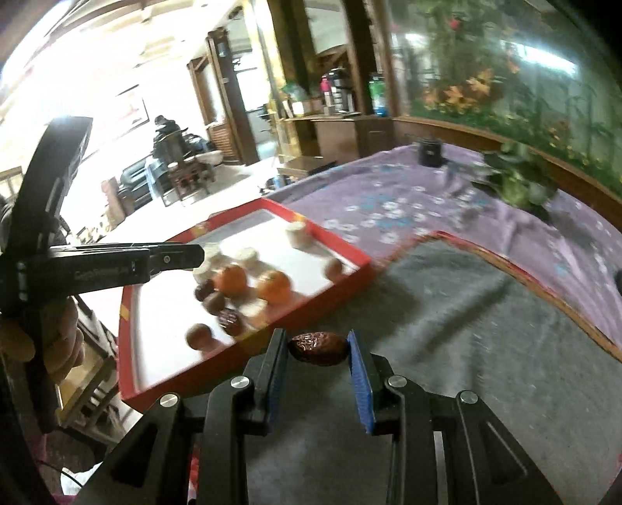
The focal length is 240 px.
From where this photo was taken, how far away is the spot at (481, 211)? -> Estimated at 30.9 cm.
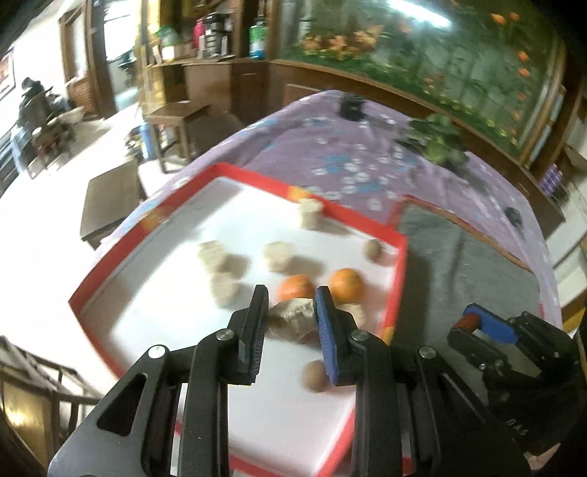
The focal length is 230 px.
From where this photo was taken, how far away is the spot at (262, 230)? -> Estimated at 24.9 cm.
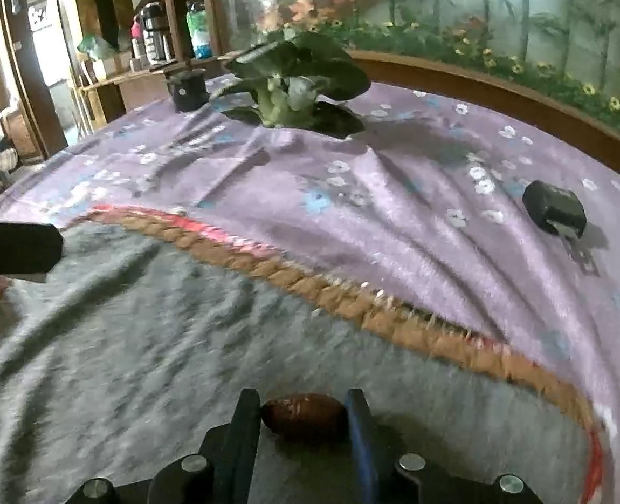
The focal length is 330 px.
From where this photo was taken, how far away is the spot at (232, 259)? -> Estimated at 18.2 cm.
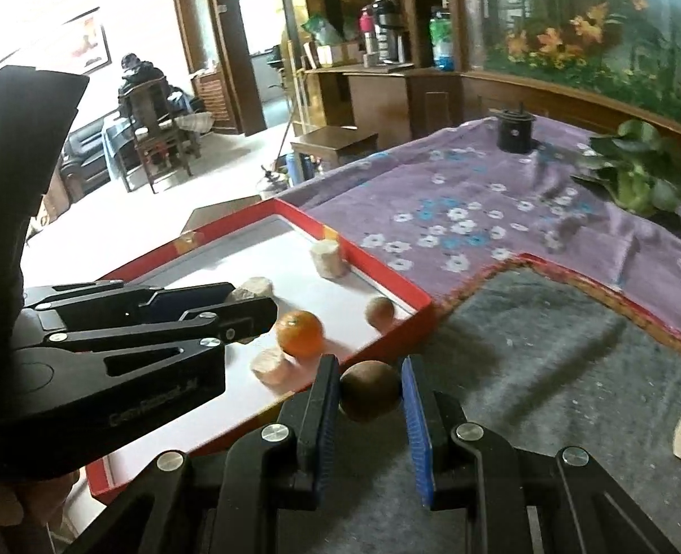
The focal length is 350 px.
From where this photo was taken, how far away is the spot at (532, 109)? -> Estimated at 111.9 cm.
